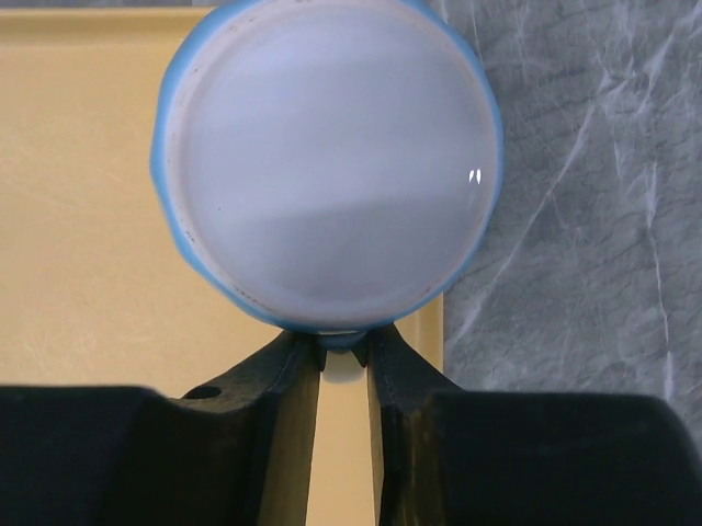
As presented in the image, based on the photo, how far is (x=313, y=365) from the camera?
0.106 meters

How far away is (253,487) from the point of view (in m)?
0.061

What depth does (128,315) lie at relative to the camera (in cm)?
18.1

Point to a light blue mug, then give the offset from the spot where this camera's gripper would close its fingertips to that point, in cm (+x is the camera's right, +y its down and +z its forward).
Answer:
(329, 164), offset (-0.1, -3.9, -5.6)

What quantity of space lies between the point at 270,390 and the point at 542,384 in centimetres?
20.0

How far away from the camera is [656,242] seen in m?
0.220

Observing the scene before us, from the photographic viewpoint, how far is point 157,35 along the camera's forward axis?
154mm

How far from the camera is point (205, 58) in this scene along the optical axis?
0.087 m

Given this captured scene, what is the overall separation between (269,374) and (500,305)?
0.512 feet

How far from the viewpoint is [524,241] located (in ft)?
0.678

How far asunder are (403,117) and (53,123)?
0.138 meters

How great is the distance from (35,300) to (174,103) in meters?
0.135

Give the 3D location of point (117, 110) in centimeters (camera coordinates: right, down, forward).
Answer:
(-9.0, -5.6, 15.9)

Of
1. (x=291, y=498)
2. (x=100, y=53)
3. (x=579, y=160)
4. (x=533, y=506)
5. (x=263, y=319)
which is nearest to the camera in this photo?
(x=533, y=506)

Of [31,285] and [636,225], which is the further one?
[636,225]

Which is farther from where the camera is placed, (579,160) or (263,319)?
(579,160)

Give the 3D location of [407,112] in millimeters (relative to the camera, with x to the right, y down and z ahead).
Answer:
(10, -32, 93)

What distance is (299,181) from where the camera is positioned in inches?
3.68
